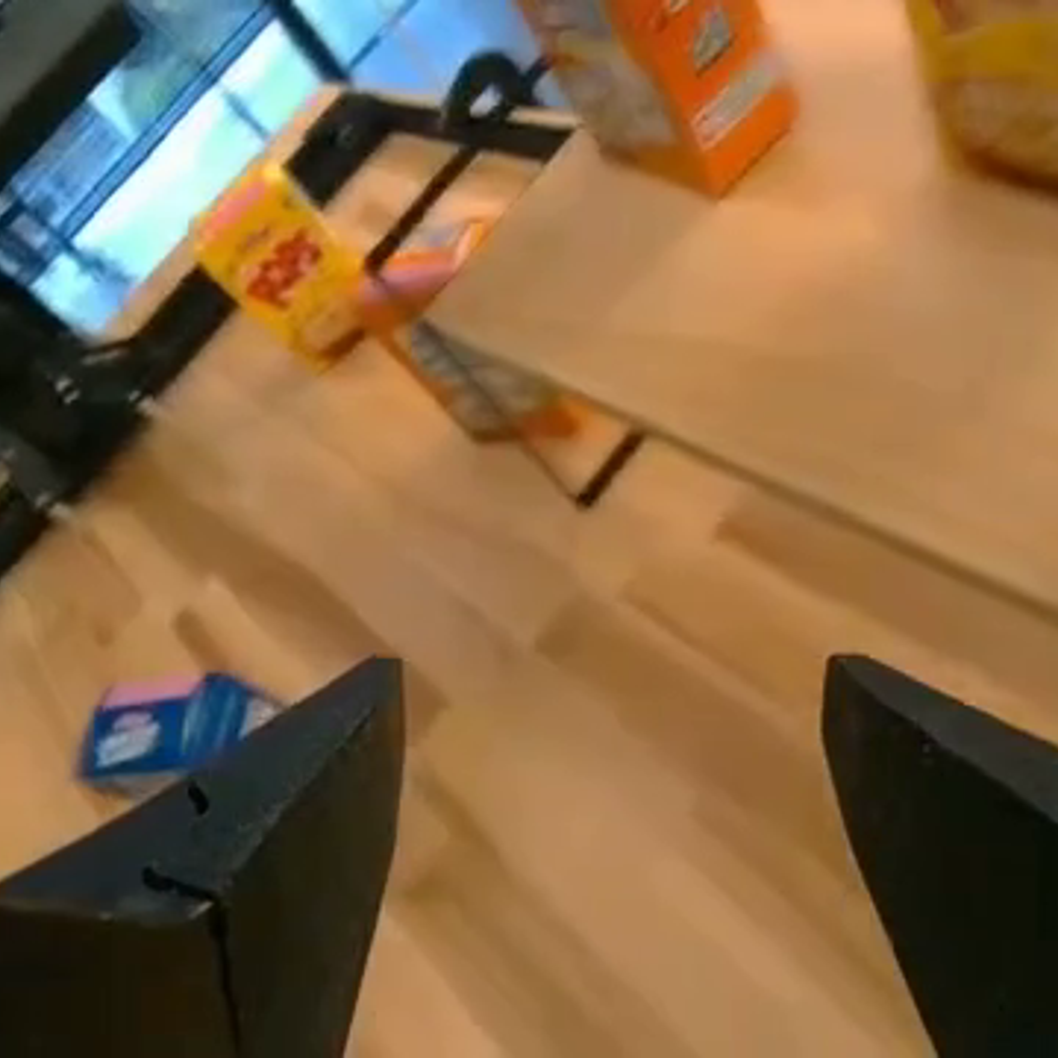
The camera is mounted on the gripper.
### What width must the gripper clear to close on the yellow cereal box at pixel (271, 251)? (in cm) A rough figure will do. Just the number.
7

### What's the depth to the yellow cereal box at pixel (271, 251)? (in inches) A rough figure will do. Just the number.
24

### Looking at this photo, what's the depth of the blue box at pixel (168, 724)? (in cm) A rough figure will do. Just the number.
37

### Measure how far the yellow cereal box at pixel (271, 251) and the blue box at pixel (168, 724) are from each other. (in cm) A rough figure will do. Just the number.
35

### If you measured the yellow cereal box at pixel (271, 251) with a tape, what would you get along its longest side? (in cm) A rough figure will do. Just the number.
12

